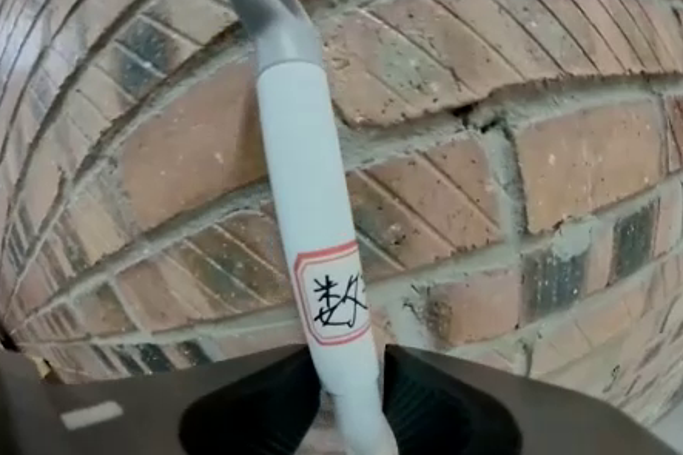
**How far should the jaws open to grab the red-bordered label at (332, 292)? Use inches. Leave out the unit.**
0.8

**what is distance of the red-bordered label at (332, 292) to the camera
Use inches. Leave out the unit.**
2.8

